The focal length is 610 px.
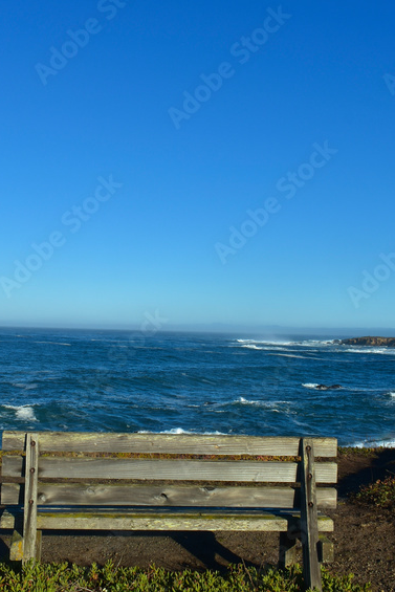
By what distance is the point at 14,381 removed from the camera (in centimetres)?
3985

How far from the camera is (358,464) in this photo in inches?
547

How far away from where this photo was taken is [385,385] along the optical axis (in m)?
48.7

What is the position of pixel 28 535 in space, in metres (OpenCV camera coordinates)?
(-1.70, 2.41, 6.19)

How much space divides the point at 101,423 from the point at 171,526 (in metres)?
19.7

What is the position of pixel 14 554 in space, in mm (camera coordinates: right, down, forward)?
(-1848, 2593, 6197)

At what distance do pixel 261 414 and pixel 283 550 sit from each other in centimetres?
2281

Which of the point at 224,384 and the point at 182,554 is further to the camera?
the point at 224,384

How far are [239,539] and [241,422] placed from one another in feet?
60.8

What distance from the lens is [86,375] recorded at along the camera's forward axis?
4590 cm

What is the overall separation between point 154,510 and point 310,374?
5086 cm

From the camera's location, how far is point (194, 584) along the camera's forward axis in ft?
20.4

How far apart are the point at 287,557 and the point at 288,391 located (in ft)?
113

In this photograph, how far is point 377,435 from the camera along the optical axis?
997 inches

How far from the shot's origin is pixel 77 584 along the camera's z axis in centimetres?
589

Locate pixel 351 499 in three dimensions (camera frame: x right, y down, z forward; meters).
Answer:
(2.45, 3.27, 10.32)

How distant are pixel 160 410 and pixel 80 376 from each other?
16599mm

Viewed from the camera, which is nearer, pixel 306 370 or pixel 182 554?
pixel 182 554

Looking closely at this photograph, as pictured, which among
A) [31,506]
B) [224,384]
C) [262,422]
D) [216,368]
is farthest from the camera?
[216,368]

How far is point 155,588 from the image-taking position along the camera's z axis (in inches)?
236

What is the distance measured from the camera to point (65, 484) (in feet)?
20.4

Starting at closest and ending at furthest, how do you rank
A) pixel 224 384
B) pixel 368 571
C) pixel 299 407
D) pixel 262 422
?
1. pixel 368 571
2. pixel 262 422
3. pixel 299 407
4. pixel 224 384

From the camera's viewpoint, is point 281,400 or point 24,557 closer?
point 24,557
